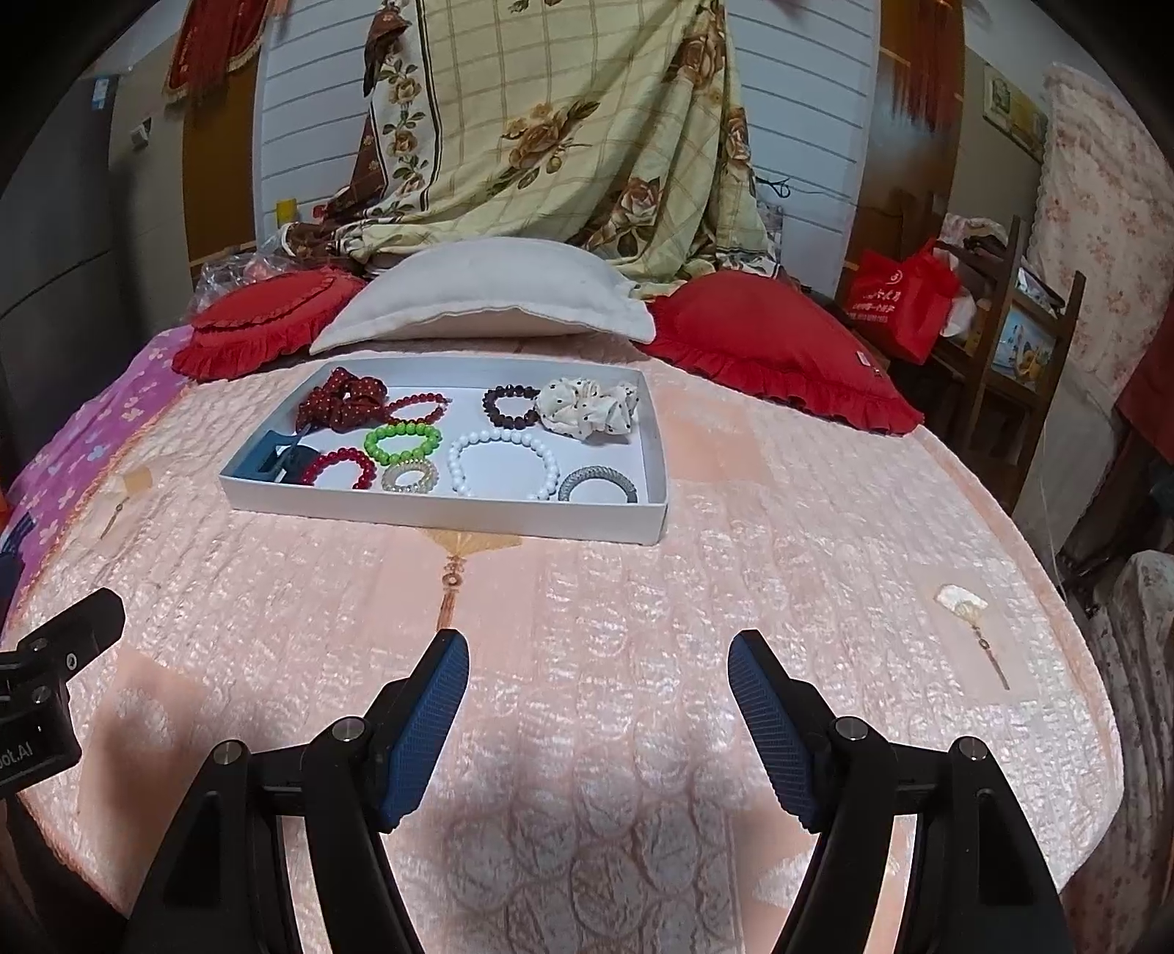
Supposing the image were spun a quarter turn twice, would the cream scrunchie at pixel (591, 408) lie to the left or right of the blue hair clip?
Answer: Left.
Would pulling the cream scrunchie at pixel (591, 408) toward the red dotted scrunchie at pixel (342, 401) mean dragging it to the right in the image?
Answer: No.
